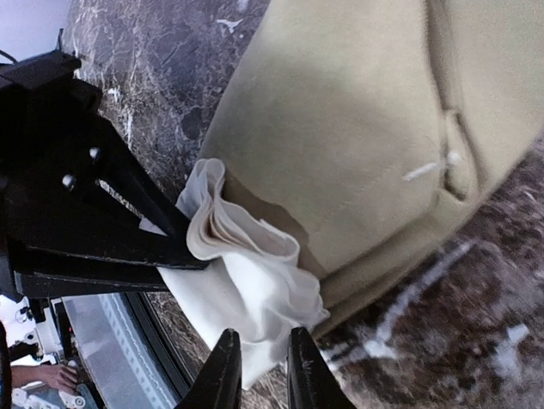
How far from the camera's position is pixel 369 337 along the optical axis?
0.287 feet

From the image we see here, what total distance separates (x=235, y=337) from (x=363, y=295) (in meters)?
0.043

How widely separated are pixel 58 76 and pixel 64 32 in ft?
1.607

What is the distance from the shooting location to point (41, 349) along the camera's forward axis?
2.125 ft

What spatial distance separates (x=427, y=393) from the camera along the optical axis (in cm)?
7.4

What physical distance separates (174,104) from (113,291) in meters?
0.098

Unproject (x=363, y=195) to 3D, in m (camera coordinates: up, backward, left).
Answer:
(0.003, -0.081, -0.026)

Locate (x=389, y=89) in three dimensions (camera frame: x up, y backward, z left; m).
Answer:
(0.031, -0.072, -0.032)

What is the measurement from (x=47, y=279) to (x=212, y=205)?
0.229 ft

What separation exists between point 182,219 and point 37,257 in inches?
2.40

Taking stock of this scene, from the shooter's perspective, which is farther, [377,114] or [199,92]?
[199,92]

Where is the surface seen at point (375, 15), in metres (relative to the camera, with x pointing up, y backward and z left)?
(0.056, -0.072, -0.031)

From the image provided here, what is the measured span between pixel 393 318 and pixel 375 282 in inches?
0.54

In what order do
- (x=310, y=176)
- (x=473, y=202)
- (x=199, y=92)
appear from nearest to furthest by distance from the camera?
(x=473, y=202) < (x=310, y=176) < (x=199, y=92)

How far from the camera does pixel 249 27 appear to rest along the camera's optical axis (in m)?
0.105

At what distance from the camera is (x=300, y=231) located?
0.316 feet

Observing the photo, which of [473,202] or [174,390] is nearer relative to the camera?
[473,202]

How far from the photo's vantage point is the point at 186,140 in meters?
0.139

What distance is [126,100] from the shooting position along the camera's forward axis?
185 millimetres

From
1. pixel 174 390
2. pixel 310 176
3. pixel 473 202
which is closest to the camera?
pixel 473 202

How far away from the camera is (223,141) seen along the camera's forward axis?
0.117 m

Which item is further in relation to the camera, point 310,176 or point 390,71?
point 310,176

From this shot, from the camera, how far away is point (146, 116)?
0.544ft
